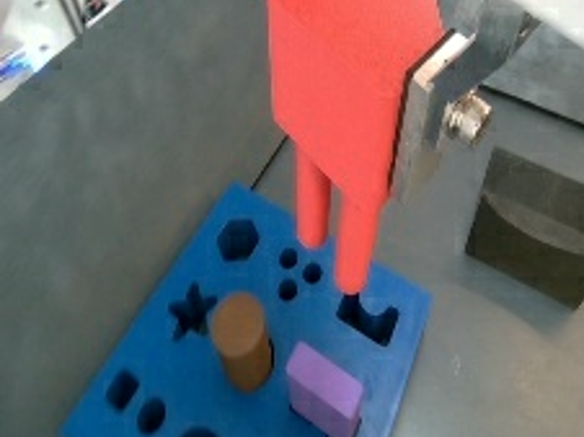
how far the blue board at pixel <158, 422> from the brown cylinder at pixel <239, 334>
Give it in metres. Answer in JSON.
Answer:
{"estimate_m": 0.113}
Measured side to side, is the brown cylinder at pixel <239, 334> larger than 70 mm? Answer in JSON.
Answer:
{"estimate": false}
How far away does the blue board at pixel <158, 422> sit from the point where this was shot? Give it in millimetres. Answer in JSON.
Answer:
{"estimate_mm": 344}
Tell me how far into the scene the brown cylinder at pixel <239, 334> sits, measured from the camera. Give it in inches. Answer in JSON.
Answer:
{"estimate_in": 11.8}
